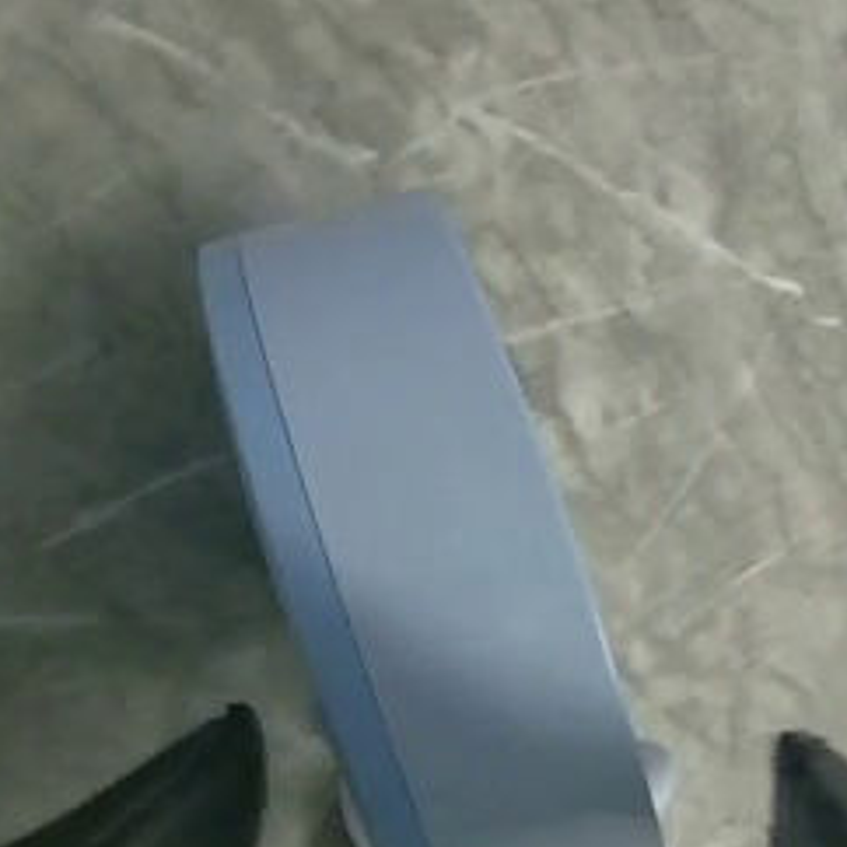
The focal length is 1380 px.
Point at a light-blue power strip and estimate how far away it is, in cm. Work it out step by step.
Position in the image: (435, 656)
Edges: (322, 723), (611, 655)
Apparent size = sqrt((611 - 322)^2 + (723 - 655)^2) = 297 px
Physical size ≈ 2.8 cm
Depth = focal length * physical size / apparent size = 1380 * 2.8 / 297 = 13.0 cm
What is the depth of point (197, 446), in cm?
20.4
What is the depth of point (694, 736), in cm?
30.4
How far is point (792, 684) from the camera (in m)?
0.323
